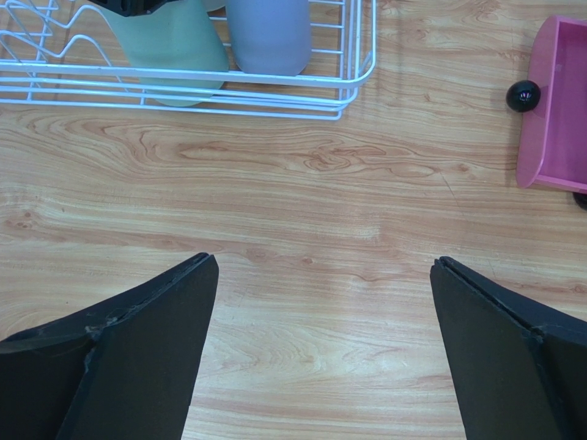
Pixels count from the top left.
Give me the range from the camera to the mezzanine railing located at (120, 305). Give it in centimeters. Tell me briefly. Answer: I'd need a view that shows the mezzanine railing, and this one doesn't.
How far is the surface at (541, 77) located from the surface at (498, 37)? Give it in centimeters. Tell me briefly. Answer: Approximately 8 cm.
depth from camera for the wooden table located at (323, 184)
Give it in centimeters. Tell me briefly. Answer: Estimated at 39 cm.
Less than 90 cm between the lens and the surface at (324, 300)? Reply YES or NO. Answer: YES
